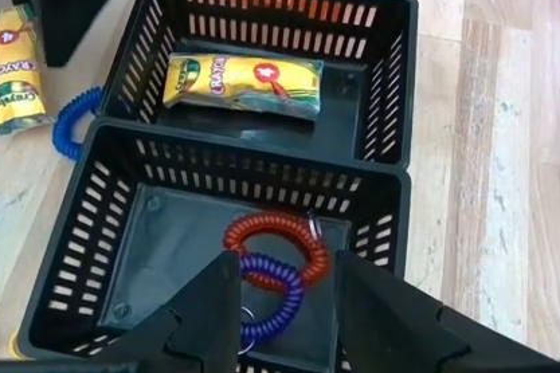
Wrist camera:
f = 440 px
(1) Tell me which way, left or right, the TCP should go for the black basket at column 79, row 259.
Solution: left
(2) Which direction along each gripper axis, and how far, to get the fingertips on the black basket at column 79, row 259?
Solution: left by 3.5 in, then down by 1.9 in, then forward by 3.5 in
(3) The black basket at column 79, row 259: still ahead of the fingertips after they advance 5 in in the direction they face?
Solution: no
